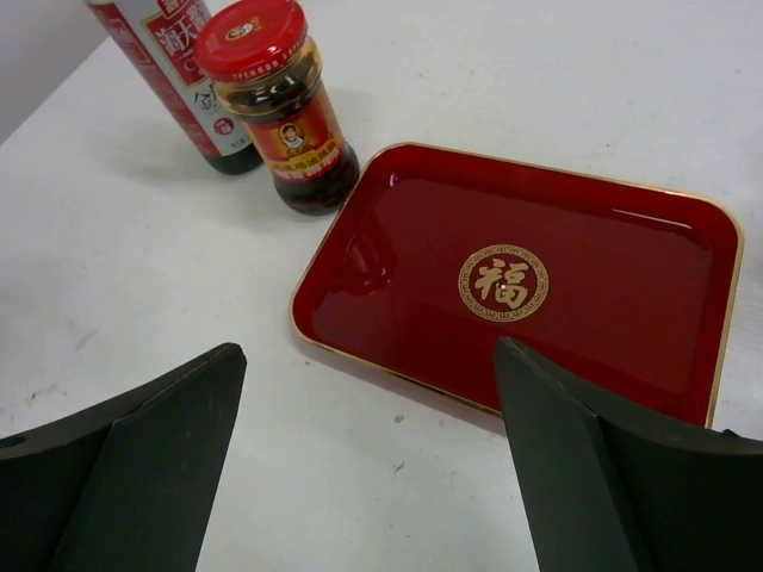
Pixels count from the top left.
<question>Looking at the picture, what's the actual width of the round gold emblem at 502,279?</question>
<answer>0.055 m.</answer>
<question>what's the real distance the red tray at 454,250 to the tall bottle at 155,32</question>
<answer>0.233 m.</answer>
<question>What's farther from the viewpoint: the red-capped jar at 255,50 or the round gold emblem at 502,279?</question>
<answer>The round gold emblem.</answer>
